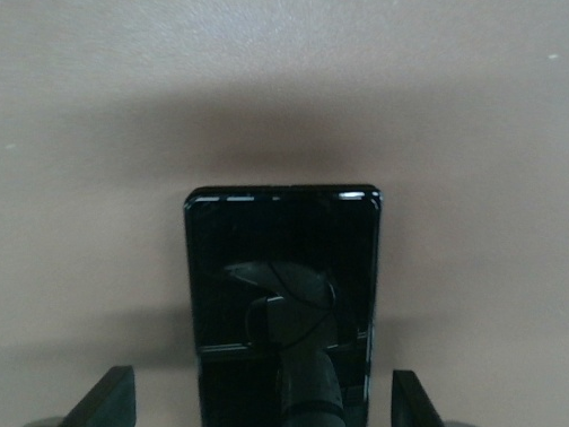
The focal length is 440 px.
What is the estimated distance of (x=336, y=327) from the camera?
0.162 metres

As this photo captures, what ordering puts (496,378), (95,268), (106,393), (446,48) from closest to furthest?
(106,393), (446,48), (95,268), (496,378)

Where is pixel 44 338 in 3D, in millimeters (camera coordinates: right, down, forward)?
(-98, 51, 179)

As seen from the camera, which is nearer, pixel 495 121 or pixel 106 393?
pixel 106 393

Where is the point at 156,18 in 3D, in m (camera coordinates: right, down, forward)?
(-0.042, -0.064, 0.145)

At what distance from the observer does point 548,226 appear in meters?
0.172

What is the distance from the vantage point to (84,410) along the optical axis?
0.121 metres

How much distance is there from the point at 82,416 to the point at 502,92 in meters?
0.171

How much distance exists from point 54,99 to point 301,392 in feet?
0.454

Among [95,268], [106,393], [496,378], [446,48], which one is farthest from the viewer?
[496,378]

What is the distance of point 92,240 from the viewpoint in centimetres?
16.7

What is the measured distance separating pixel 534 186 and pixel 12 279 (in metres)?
0.206

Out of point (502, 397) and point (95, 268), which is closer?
point (95, 268)

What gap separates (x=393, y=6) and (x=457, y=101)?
0.040m

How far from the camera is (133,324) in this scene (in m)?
0.179

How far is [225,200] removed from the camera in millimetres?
150

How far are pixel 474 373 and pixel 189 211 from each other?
145 mm

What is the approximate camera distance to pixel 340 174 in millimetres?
163

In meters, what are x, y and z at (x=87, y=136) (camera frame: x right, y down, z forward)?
(-0.069, -0.027, 0.156)

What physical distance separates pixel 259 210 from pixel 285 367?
6.2cm

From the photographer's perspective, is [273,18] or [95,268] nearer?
[273,18]

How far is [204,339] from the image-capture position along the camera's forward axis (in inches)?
6.45

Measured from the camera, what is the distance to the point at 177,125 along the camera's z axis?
15.6 cm
